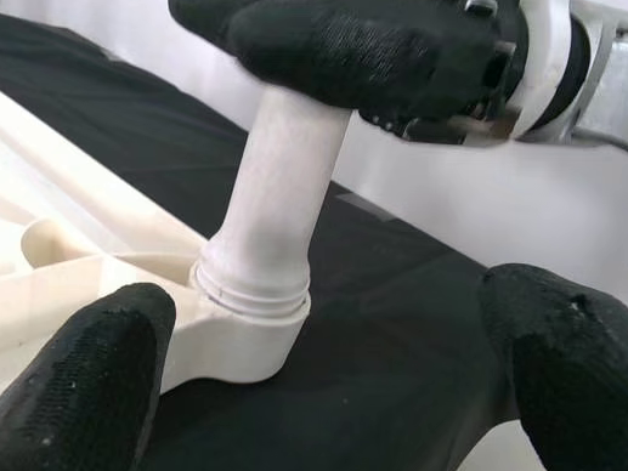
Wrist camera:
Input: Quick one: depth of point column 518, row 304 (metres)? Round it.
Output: The camera is 0.09 metres from point column 518, row 304.
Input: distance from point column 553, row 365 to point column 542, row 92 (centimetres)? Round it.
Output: It comes to 12 centimetres.
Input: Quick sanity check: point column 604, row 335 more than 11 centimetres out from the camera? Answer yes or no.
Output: no
